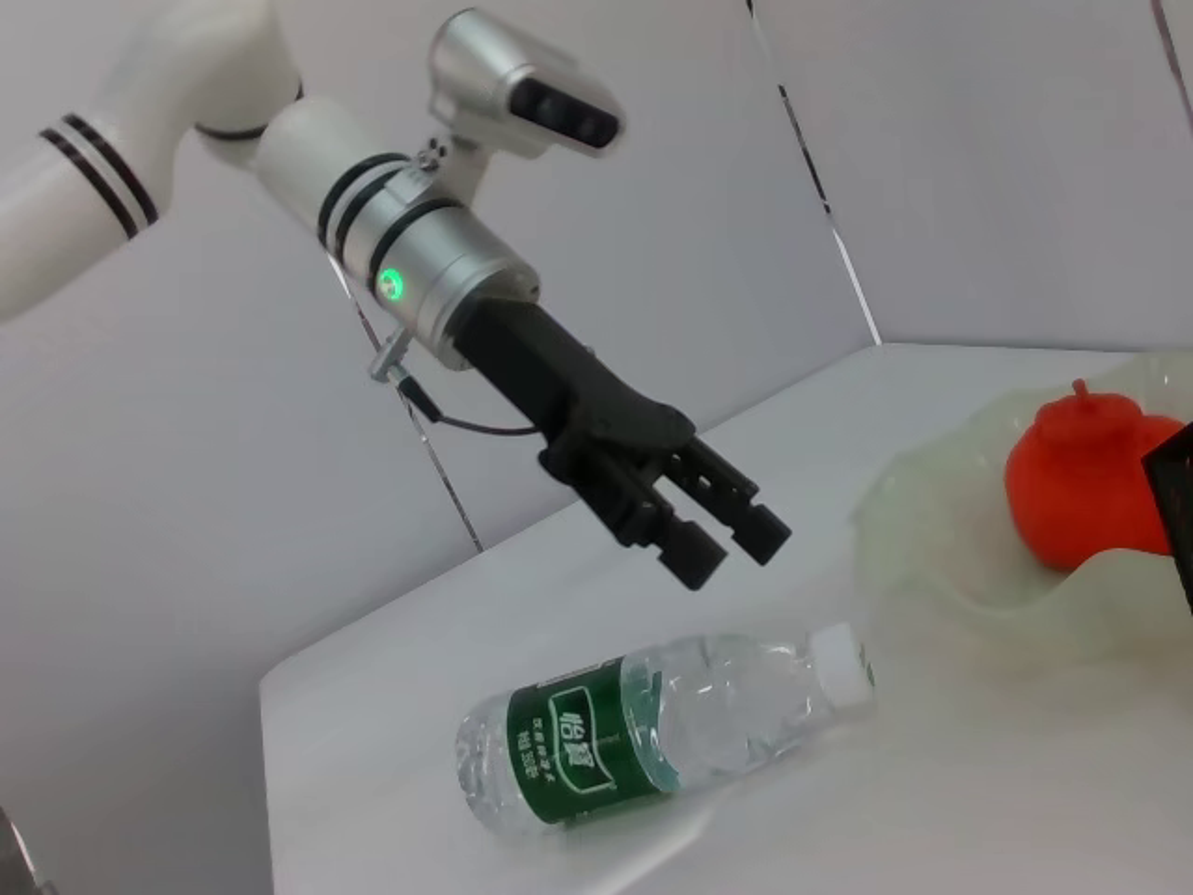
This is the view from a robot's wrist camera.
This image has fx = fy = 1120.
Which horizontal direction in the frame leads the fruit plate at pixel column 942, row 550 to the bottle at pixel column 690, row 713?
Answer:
Left.
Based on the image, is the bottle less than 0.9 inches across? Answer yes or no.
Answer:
No.
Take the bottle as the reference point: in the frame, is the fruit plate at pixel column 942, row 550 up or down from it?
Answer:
Up.
